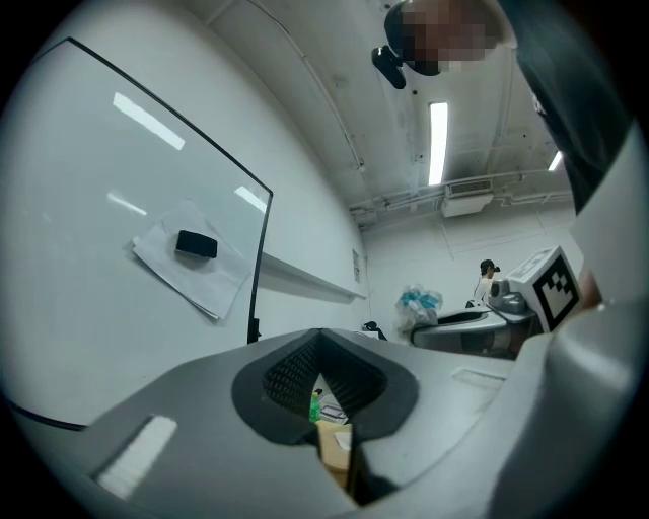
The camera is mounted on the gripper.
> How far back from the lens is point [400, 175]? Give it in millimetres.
2329 millimetres
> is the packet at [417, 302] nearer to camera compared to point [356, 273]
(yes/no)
yes
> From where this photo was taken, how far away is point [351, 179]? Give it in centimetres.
227.4 centimetres
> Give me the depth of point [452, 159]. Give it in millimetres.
1845 millimetres
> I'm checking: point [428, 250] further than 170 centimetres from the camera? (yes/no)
yes
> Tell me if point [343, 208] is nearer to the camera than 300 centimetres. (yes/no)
yes
